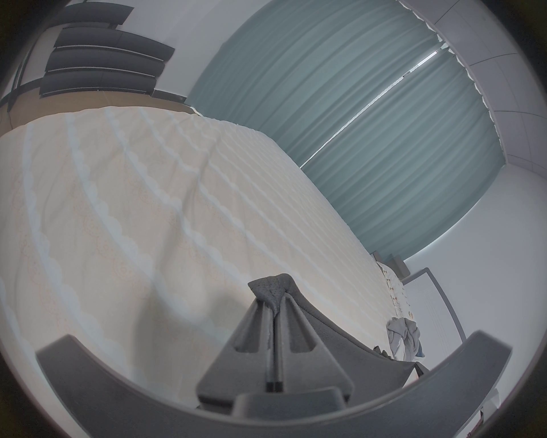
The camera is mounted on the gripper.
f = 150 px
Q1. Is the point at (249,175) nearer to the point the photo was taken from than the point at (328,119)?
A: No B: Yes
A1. B: Yes

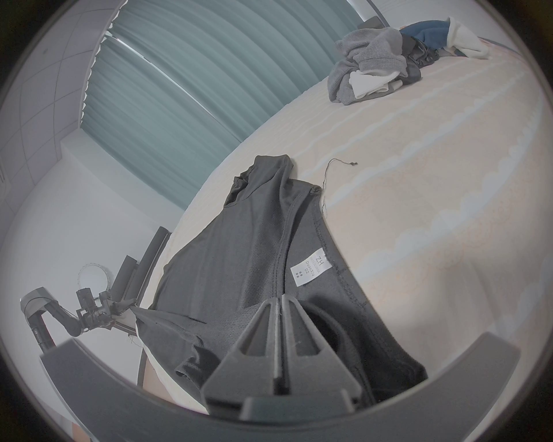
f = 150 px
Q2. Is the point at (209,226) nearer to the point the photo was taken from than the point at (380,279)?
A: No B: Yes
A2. A: No

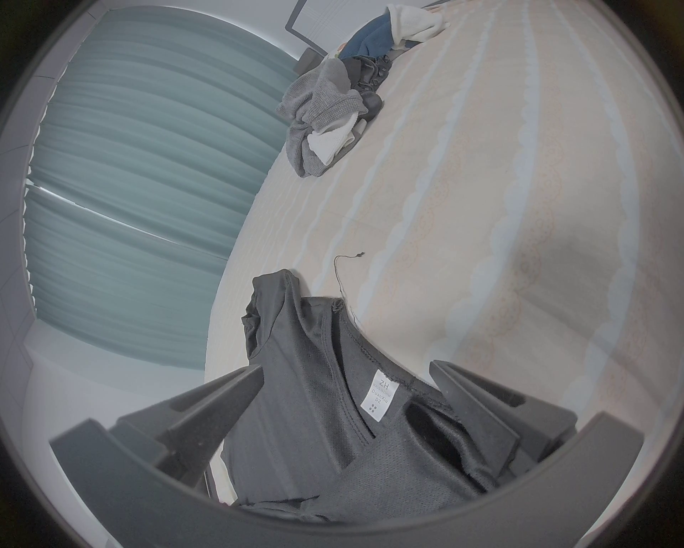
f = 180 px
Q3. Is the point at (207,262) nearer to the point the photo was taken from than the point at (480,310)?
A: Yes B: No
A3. B: No

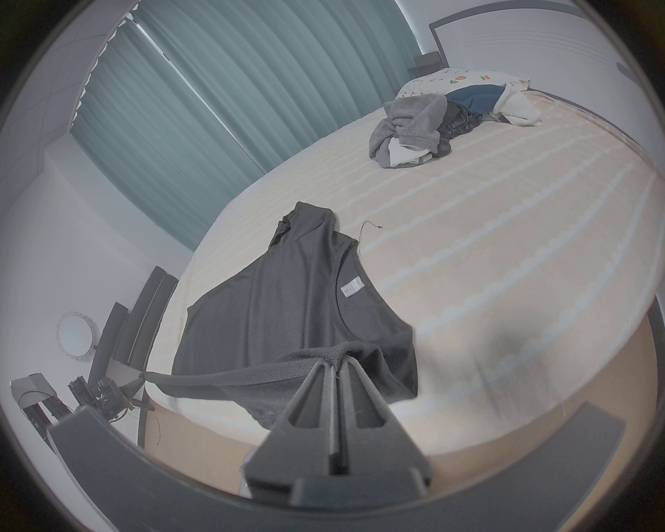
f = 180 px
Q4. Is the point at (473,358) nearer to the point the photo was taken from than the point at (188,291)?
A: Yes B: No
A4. A: Yes

